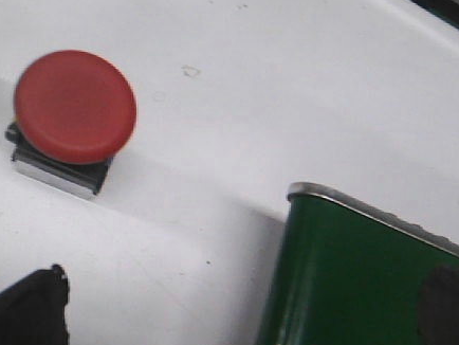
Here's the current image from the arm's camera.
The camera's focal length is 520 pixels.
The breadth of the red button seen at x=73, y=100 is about 0.038 meters.
